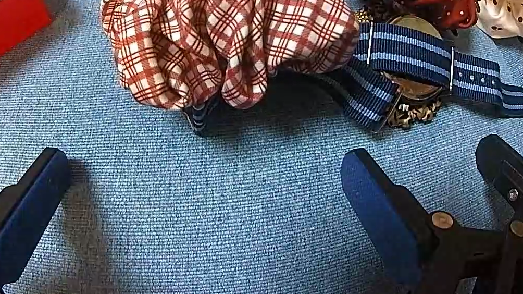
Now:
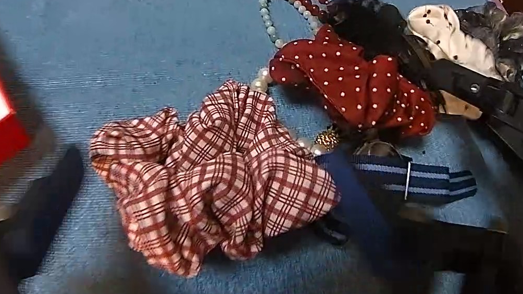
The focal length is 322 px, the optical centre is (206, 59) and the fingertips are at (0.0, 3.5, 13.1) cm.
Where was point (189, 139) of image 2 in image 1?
out of view
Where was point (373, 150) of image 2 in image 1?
[405, 23]
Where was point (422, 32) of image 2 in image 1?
out of view
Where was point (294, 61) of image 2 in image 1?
out of view
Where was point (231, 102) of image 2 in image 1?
out of view
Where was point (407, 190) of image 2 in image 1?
[451, 81]
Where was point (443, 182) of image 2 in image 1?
[494, 80]
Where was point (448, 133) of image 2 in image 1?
[497, 46]
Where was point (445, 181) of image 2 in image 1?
[497, 81]
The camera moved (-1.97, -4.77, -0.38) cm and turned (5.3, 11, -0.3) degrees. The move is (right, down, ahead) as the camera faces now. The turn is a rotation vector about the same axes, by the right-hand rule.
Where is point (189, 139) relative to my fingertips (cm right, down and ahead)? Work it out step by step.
Same point in image 1: out of view, so can't triangulate
Estimated depth ≈ 11.7 cm
Right of the camera = (x − centre x) × depth / focal length = (189 − 206) × 11.7 / 322 = -0.6 cm
Down from the camera = (y − centre y) × depth / focal length = (139 − 59) × 11.7 / 322 = 2.9 cm
Offset = (right, down, depth) − fingertips = (-0.6, 2.9, 11.7) − (0.0, 3.5, 13.1) = (-0.6, -0.6, -1.4) cm
Between the fingers? yes
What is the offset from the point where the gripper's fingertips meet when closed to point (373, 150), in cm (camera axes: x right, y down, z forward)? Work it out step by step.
Same point in image 1: (405, 23)
Lens distortion: too large to triangulate
Estimated depth ≈ 13.7 cm
Right of the camera ≈ 8.1 cm
Down from the camera ≈ 4.5 cm
Offset = (right, down, depth) − fingertips = (8.1, 4.5, 13.7) − (0.0, 3.5, 13.1) = (8.1, 1.0, 0.6) cm
Between the fingers? no
